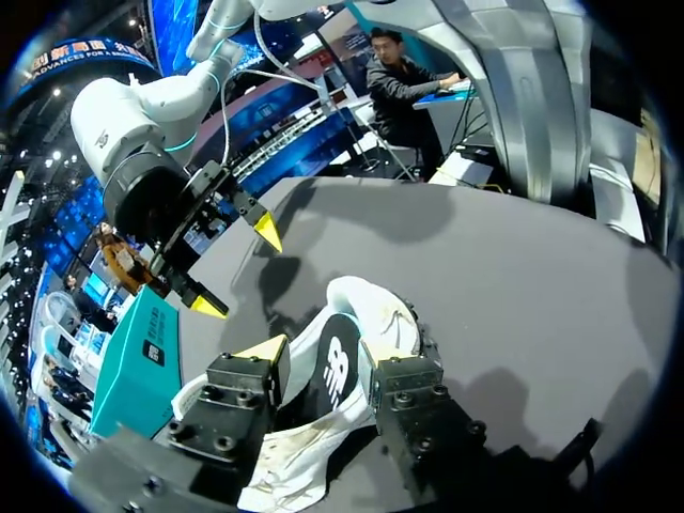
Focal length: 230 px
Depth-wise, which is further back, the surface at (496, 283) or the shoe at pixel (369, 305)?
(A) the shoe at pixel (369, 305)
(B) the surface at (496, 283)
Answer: (B)
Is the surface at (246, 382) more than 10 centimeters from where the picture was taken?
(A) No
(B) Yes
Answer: (A)
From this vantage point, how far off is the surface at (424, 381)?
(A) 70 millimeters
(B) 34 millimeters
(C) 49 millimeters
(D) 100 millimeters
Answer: (A)
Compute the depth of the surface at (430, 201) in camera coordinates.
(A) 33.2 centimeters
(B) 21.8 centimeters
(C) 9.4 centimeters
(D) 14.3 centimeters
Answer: (A)
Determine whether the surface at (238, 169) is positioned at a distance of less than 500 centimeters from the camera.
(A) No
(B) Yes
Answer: (B)
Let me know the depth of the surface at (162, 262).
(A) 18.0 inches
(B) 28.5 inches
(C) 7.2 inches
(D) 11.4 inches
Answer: (C)
